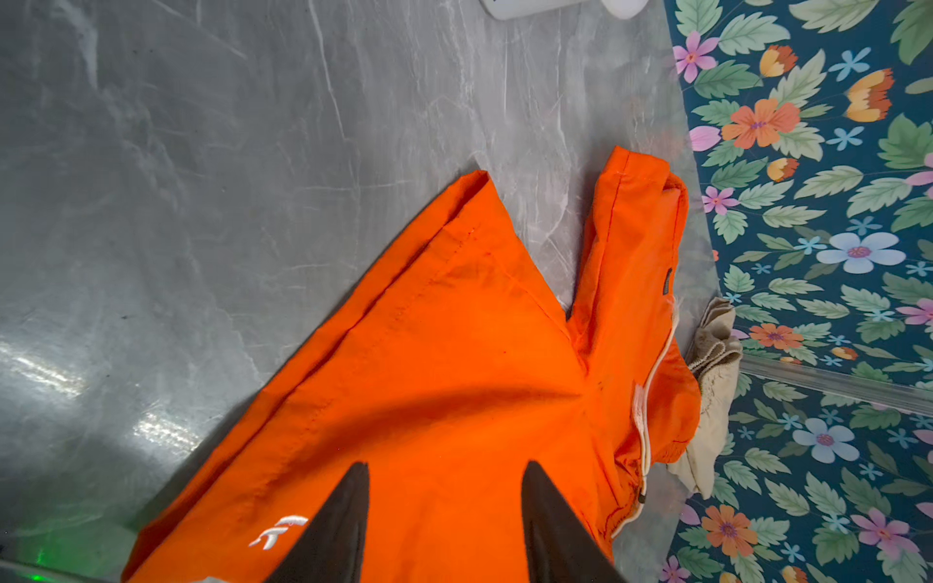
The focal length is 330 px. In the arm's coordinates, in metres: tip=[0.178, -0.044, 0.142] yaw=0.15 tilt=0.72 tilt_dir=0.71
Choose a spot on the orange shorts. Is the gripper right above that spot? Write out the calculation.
Orange shorts: pixel (455, 378)
Where the gripper would land: (313, 363)
Gap right in the image ≈ 0.108 m
Gap up in the image ≈ -0.031 m
Image right, in the arm's axes = (cos(yaw), sin(yaw)) = (cos(0.15), sin(0.15)) = (0.989, 0.149)
Image up, in the arm's axes = (-sin(yaw), cos(yaw)) = (-0.149, 0.989)
Move = gap right × image right + gap up × image up = 0.108 × (0.989, 0.149) + (-0.031) × (-0.149, 0.989) = (0.111, -0.015) m
Goal = tip + move = (0.178, -0.044) + (0.111, -0.015) = (0.289, -0.059) m
Length of the move = √(0.111² + (-0.015)²) = 0.112 m
Lined up (within 0.02 m)? 0.112 ≥ 0.02, so no
